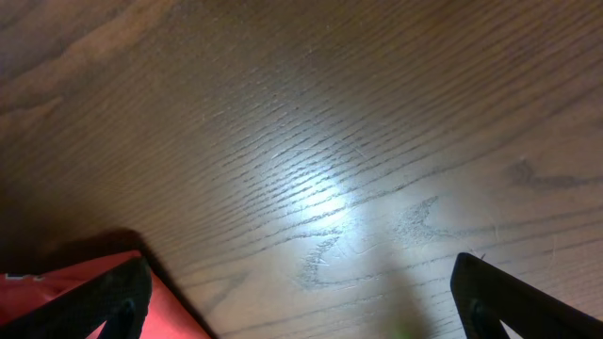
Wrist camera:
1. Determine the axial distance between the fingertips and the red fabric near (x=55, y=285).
approx. 3.8 in
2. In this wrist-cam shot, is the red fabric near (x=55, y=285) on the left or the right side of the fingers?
left
